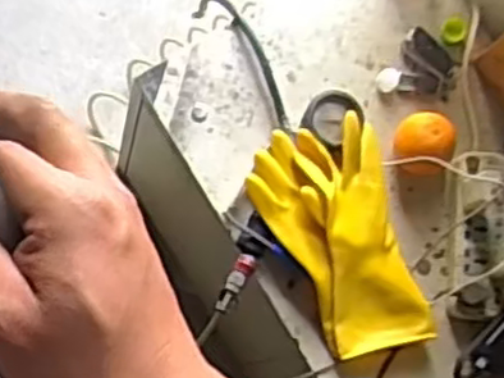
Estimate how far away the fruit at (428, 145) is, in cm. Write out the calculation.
Edge pixels: (391, 142), (456, 142)
Actual size: about 6.9 cm
Apparent size = 456 - 391 = 65 px
Focal length: about 860 px
Depth = focal length * actual size / apparent size = 860 * 6.9 / 65 = 91.3 cm
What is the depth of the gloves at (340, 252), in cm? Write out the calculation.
Edge pixels: (300, 128), (370, 355)
Actual size: about 25.4 cm
Apparent size = sqrt((370 - 300)^2 + (355 - 128)^2) = 238 px
Depth = focal length * actual size / apparent size = 860 * 25.4 / 238 = 91.8 cm
